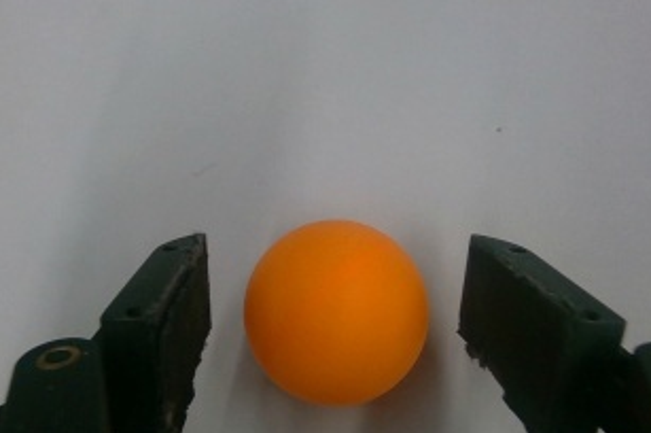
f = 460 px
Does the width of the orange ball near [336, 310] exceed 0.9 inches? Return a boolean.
true

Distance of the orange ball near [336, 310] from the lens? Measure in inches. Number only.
3.6

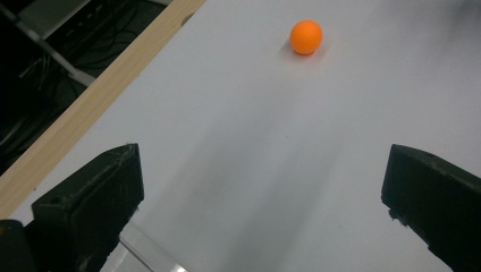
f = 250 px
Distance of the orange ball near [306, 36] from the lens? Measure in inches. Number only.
11.8

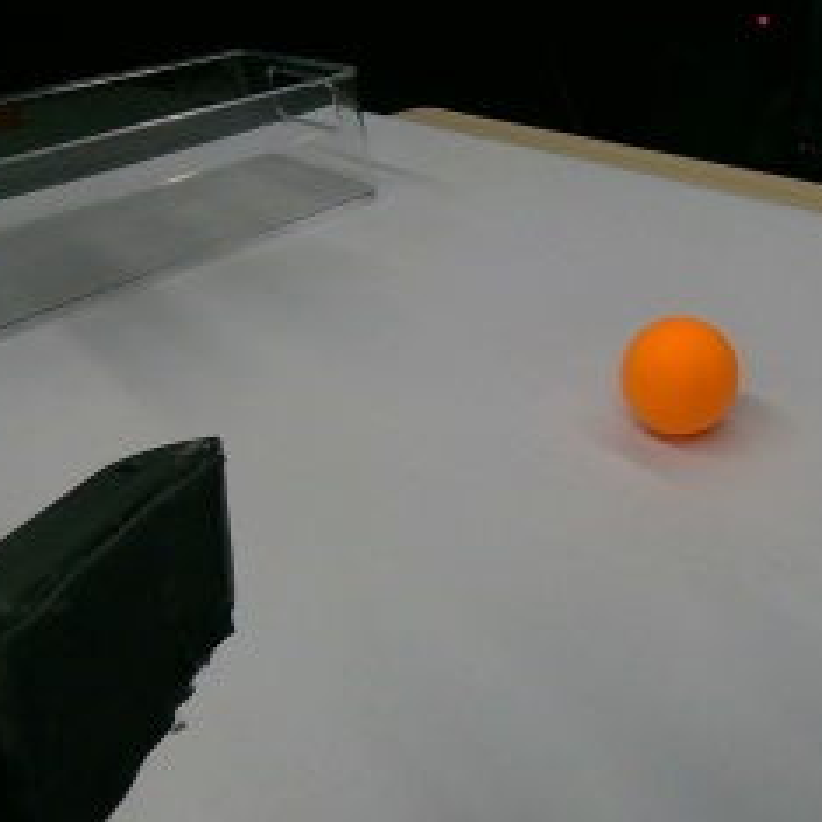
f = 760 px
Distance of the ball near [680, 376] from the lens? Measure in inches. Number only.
9.8

